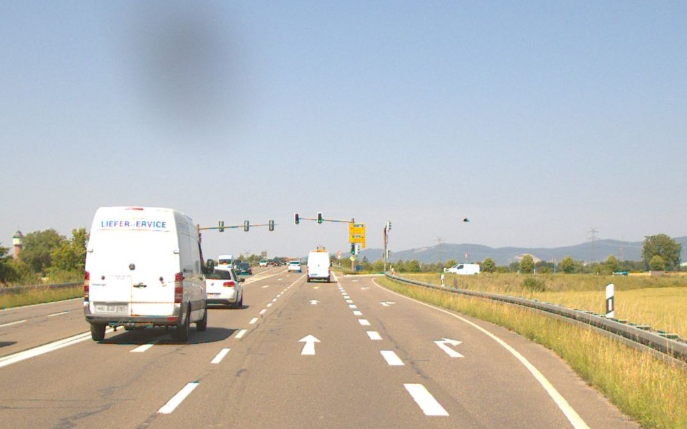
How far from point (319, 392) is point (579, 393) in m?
3.29

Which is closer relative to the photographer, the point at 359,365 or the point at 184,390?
the point at 184,390

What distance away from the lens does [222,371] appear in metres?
15.2

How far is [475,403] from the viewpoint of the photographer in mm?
11859

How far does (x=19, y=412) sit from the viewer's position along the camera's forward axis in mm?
10792

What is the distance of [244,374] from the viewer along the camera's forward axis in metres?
14.8

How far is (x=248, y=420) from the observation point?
10.4 metres

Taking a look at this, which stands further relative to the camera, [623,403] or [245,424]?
[623,403]

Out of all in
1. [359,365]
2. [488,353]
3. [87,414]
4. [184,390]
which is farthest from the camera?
[488,353]

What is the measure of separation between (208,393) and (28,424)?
2862 millimetres

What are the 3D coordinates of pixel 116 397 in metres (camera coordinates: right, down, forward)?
(-2.63, 2.04, 12.01)

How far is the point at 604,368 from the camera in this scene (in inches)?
541

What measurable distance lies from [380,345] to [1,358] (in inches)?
287

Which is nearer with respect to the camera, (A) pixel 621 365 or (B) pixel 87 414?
(B) pixel 87 414

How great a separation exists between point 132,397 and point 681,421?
6.30 meters

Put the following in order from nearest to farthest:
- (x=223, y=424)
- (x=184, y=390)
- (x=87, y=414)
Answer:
(x=223, y=424) → (x=87, y=414) → (x=184, y=390)

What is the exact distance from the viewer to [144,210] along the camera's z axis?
788 inches

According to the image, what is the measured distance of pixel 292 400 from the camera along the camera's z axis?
12.0 metres

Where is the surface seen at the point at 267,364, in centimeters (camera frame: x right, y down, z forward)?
(-122, 228, 1649)

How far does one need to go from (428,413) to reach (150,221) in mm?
10225

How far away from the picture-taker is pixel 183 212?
21.9 meters

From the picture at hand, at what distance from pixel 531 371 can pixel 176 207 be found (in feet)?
28.4

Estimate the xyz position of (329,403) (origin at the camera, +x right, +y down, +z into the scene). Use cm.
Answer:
(-16, 206, 1175)
